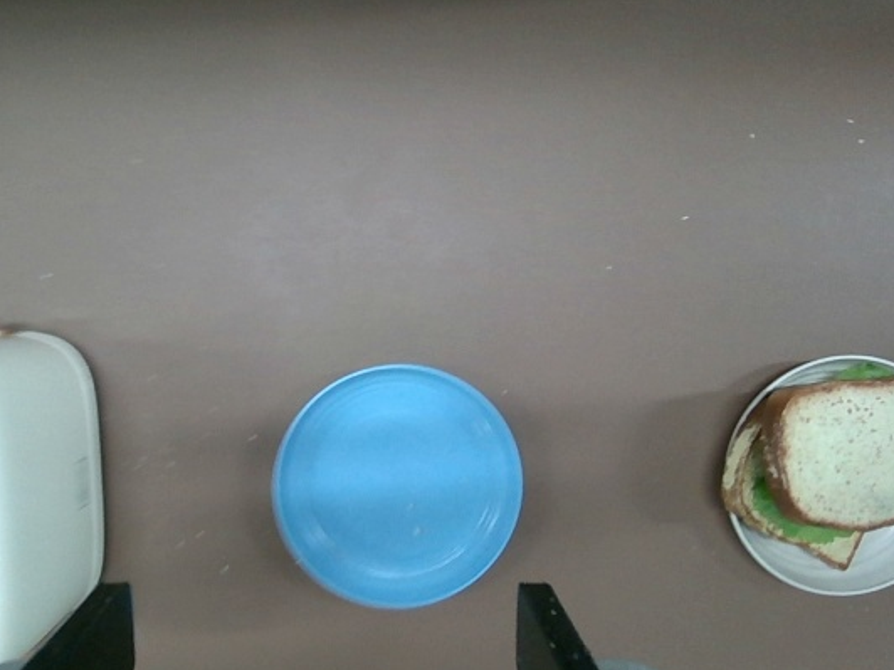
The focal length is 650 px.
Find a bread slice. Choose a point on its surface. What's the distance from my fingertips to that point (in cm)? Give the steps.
Where the fingertips would meet: at (327, 595), depth ≈ 16.4 cm
Bread slice: at (830, 434), depth ≈ 47.3 cm
Ahead = object depth − fingertip depth = 47.3 − 16.4 = 30.9 cm
Right of the fingertips ≈ 35.0 cm
Down from the fingertips ≈ 0.0 cm
Distance = √(ahead² + right² + down²) = √(30.9² + 35.0² + 0.0²) = 46.7 cm
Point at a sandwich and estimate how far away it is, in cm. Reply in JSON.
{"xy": [812, 460], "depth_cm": 46.8}
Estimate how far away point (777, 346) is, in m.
0.544
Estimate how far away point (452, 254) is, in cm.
53.7
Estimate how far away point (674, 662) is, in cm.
56.0
